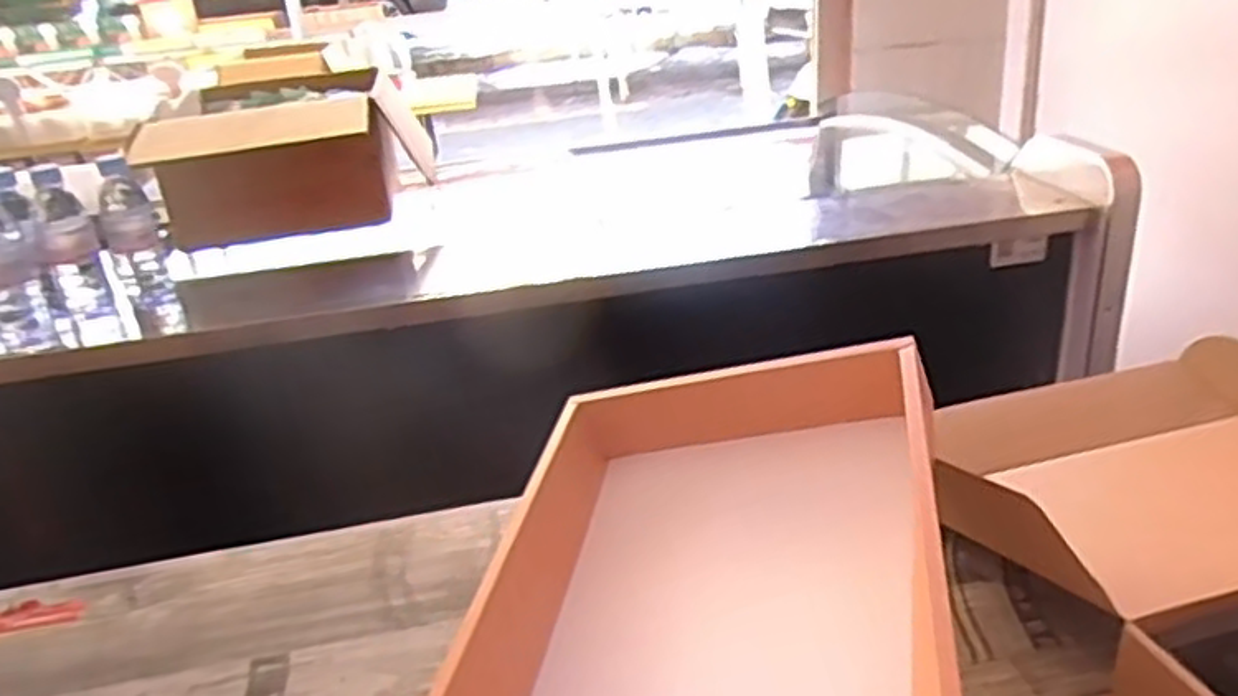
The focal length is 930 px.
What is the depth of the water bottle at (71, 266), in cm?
113.6
